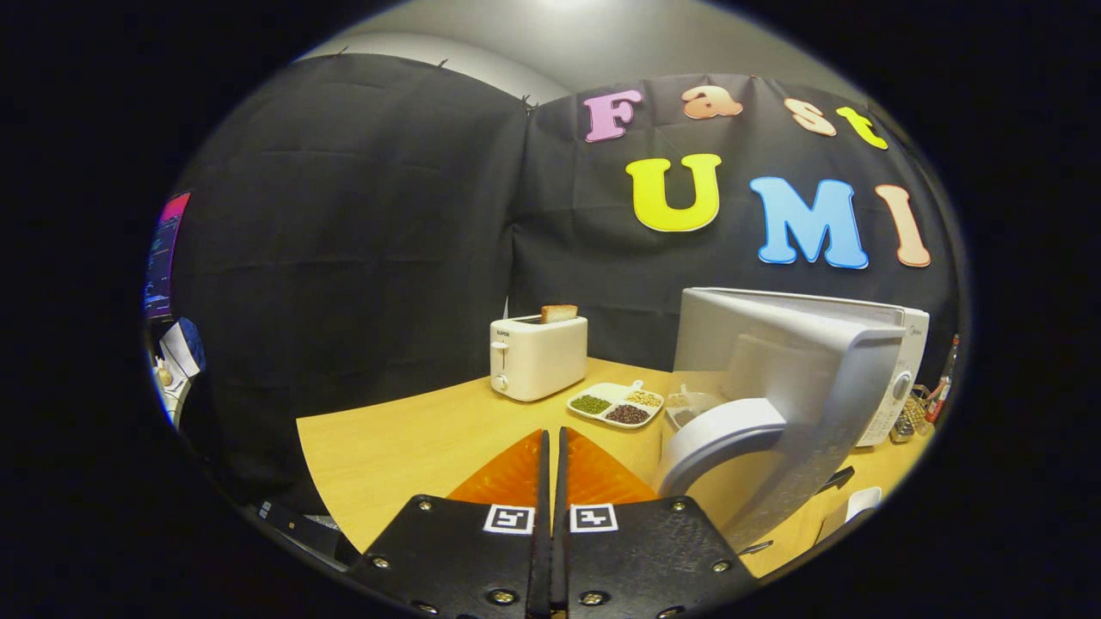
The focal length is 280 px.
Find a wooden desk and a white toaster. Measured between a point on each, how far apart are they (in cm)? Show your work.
Wooden desk: pixel (404, 447), depth ~ 35.1 cm
White toaster: pixel (538, 355), depth ~ 51.9 cm
Difference in the image plane ~ 25.5 cm
Depth difference = 51.9 - 35.1 = 16.8 cm
Total distance = sqrt(difference in the image plane**2 + depth difference**2) = sqrt(25.5**2 + 16.8**2) = 30.5 cm
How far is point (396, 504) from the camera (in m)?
0.220
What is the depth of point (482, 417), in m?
0.480
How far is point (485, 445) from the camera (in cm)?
38.2
